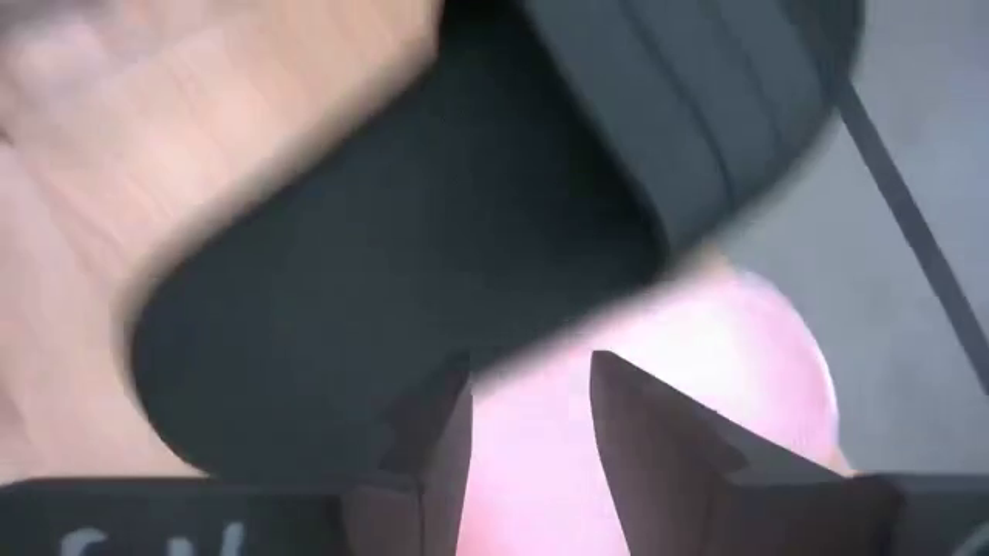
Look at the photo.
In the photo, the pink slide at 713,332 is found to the right of the gripper.
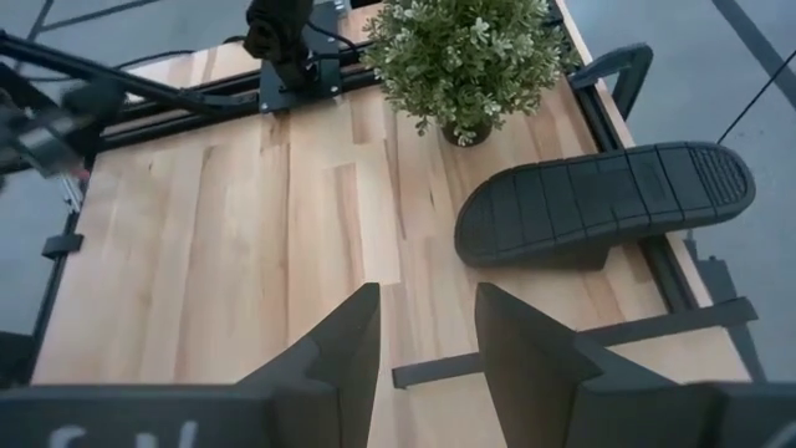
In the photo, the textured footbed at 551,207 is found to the right of the gripper.
